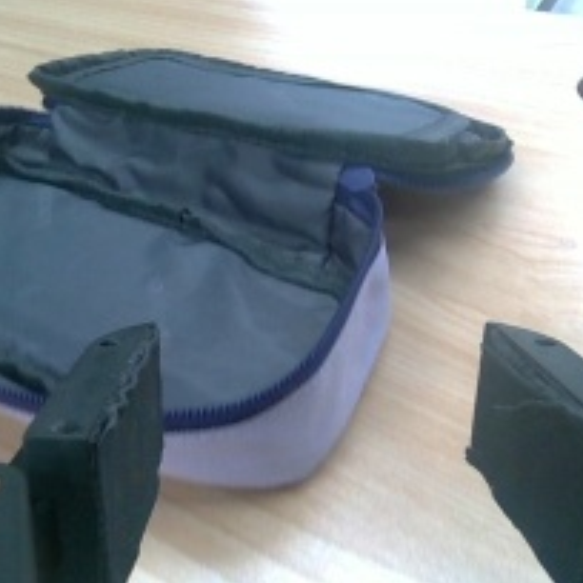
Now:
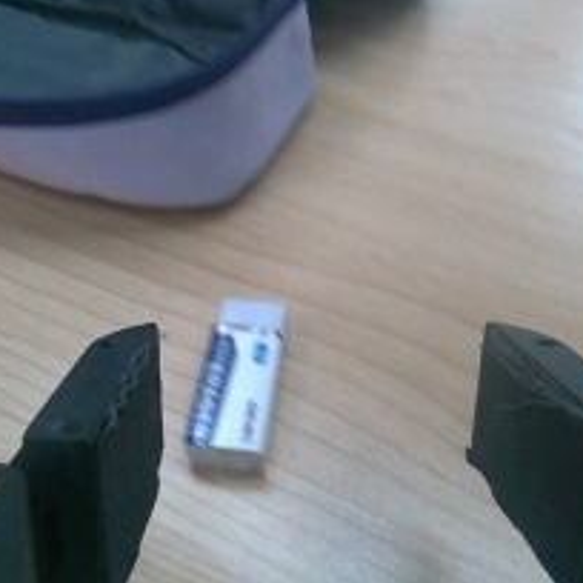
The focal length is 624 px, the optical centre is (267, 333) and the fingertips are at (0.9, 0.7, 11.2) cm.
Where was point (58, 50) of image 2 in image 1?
[116, 249]
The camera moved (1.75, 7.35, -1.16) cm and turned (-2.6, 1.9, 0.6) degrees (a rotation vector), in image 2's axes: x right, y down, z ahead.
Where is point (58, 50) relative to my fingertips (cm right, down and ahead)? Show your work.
In image 1: (116, 249)
Lens distortion: small
With the camera's turn undone = (116, 249) rotated by (2.6, -1.9, -0.6) degrees = (92, 221)
Disparity in y = 221 − 50 = 171 px
Pixels from centre = 221 − 333 = -112 px
Depth = (focal length × move down − pixels from centre × move ahead) ÷ disparity = (624 × 7.35 − (-112) × (-1.16)) ÷ 171 = (4586.4 − 129.92) ÷ 171 = 4456.48 ÷ 171 = 26.1 cm
Right of the camera ≈ -8.8 cm
Down from the camera ≈ -12.0 cm
From the fingertips = (right, down, depth) − fingertips = (-8.8, -12.0, 26.1) − (0.9, 0.7, 11.2) = (-9.7, -12.7, 14.9) cm
Would closing now pinch that exact spot? no
